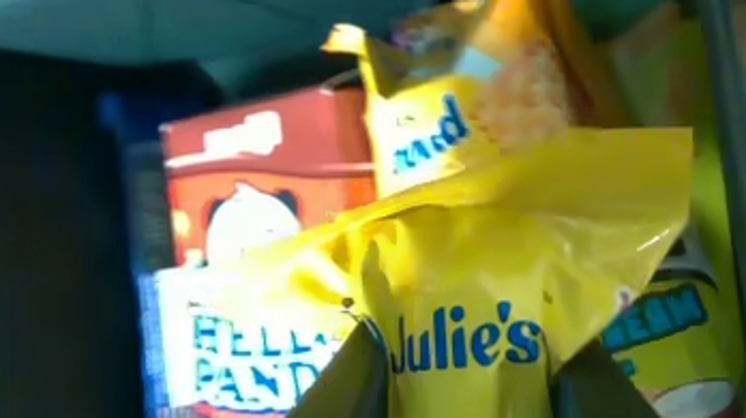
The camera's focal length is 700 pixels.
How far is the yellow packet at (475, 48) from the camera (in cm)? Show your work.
Physical size: about 4.6 cm
Endpoints: (366, 88), (574, 13)
Size in pixels = sqrt((574 - 366)^2 + (88 - 13)^2) = 221 px
Distance from the camera = focal length * physical size / size in pixels = 700 * 4.6 / 221 = 14.6 cm
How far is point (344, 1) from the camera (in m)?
0.190
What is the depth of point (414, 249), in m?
0.093
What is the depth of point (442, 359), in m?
0.083
